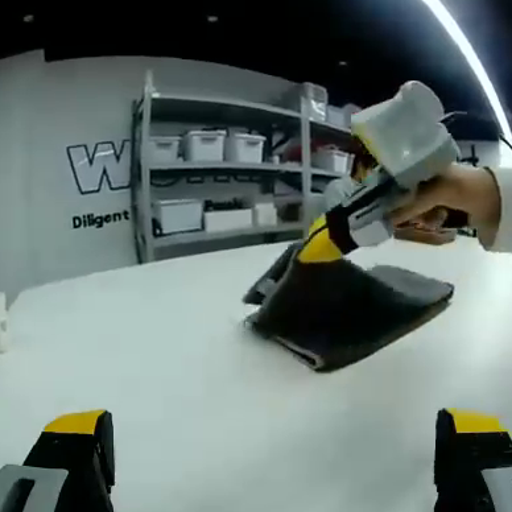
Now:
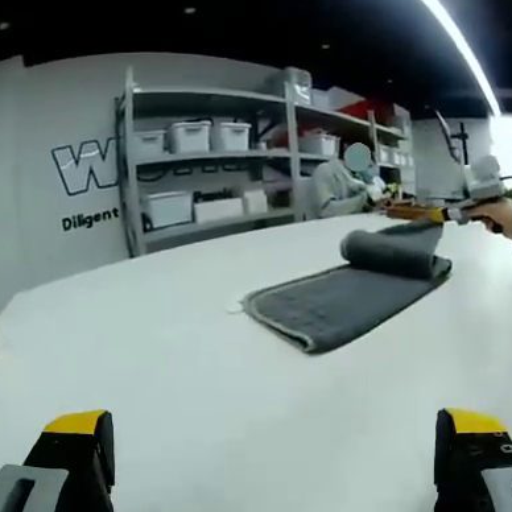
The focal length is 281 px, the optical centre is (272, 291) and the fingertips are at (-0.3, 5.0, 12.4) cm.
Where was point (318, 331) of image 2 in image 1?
[326, 350]
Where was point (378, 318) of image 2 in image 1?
[384, 340]
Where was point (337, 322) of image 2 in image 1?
[345, 342]
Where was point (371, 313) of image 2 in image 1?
[378, 334]
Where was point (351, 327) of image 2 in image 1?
[359, 347]
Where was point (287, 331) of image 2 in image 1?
[294, 348]
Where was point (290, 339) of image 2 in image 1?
[298, 356]
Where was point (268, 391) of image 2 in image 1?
[276, 405]
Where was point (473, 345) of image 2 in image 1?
[473, 369]
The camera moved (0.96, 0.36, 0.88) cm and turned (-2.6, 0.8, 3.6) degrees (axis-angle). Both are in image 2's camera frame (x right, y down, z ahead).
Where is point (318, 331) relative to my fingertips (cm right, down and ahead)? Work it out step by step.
Same point in image 1: (326, 350)
Lens distortion: small
With the camera's turn undone = (326, 350) rotated by (2.6, -0.8, -3.6) degrees = (325, 333)
Disparity in x = 325 − 318 = 7 px, too small to triangulate
Depth by eye ≈ 28.8 cm
Right of the camera = (x − centre x) × depth / focal length = (318 − 272) × 28.8 / 281 = 4.7 cm
Down from the camera = (y − centre y) × depth / focal length = (331 − 291) × 28.8 / 281 = 4.1 cm
From the fingertips = (right, down, depth) − fingertips = (4.7, 4.1, 28.8) − (-0.3, 5.0, 12.4) = (5.0, -0.9, 16.4) cm
Is that point where the fingertips would close? no
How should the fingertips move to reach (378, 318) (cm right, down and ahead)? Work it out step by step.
Same point in image 1: (384, 340)
Lens distortion: small
With the camera's turn undone = (384, 340) rotated by (2.6, -0.8, -3.6) degrees = (381, 320)
Disparity in x = 381 − 378 = 3 px, too small to triangulate
Depth by eye ≈ 31.1 cm
Right of the camera ≈ 12.4 cm
Down from the camera ≈ 3.1 cm
From the fingertips = (right, down, depth) − fingertips = (12.4, 3.1, 31.1) − (-0.3, 5.0, 12.4) = (12.7, -1.9, 18.7) cm
Is that point where the fingertips would close? no
